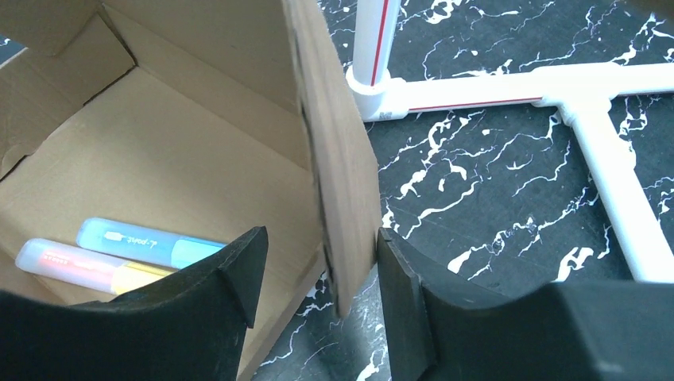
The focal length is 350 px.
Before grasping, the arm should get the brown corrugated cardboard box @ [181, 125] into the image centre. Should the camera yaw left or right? left
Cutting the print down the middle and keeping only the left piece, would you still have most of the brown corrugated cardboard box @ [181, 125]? yes
